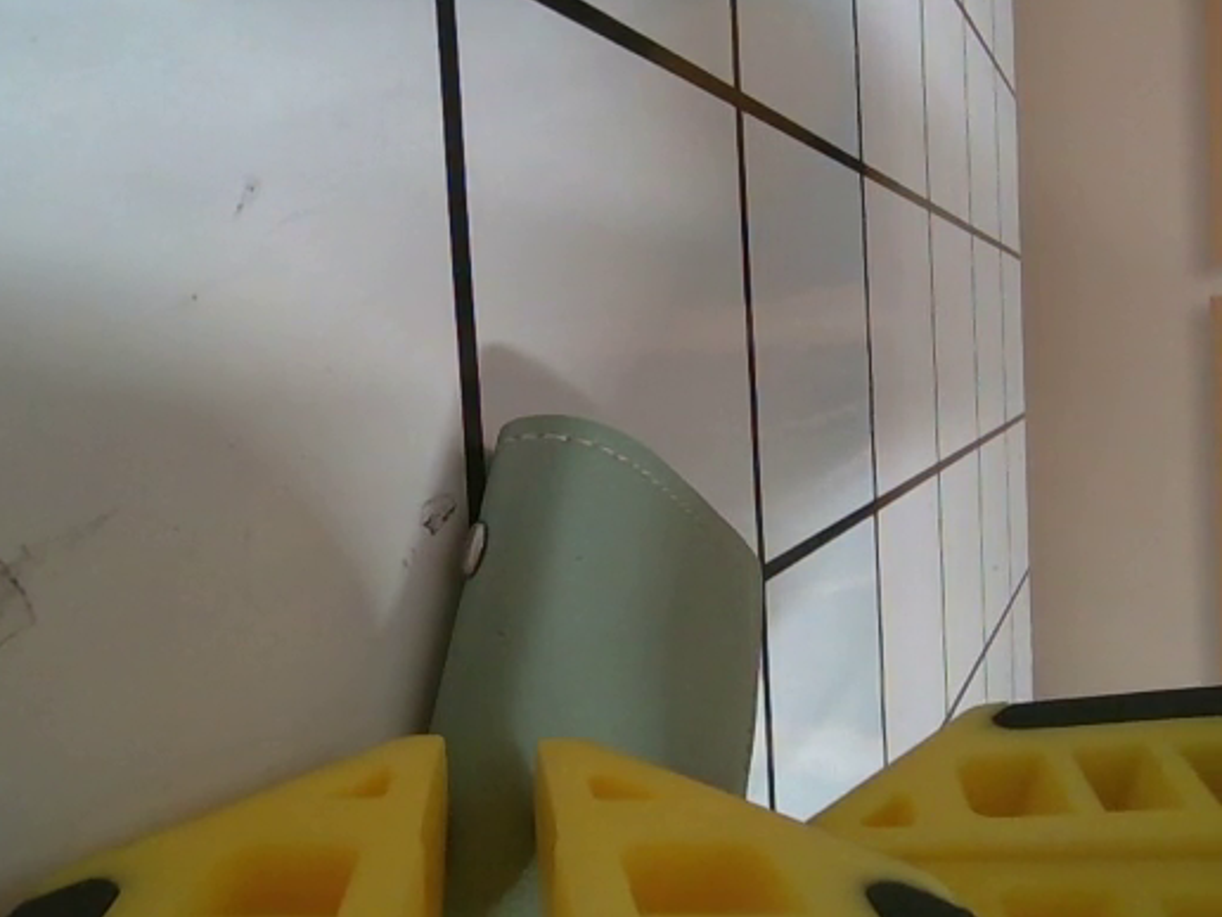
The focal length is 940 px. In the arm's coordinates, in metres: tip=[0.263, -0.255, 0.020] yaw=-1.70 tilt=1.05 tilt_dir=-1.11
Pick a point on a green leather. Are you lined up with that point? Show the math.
Green leather: pixel (609, 610)
Going straight down, the gripper lands at: (482, 778)
Gap right in the image ≈ 0.019 m
Gap up in the image ≈ 0.016 m
Image right, in the arm's axes = (cos(yaw), sin(yaw)) = (cos(-1.70), sin(-1.70)) = (-0.129, -0.992)
Image up, in the arm's axes = (-sin(yaw), cos(yaw)) = (0.992, -0.129)
Move = gap right × image right + gap up × image up = 0.019 × (-0.129, -0.992) + 0.016 × (0.992, -0.129) = (0.013, -0.021) m
Target = tip + move = (0.263, -0.255) + (0.013, -0.021) = (0.276, -0.276) m
Distance to move = √(0.013² + (-0.021)²) = 0.025 m
Lined up (within 0.02 m)? 0.025 ≥ 0.02, so no
